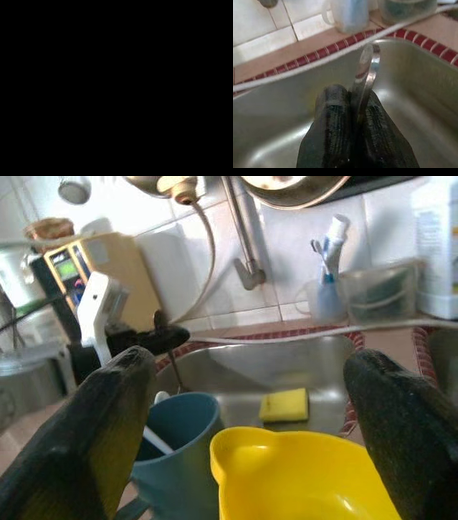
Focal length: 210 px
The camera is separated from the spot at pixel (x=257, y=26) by 14 in.
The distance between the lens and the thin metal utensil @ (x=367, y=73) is 3 in.
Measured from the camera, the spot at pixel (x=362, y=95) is 3 in away.
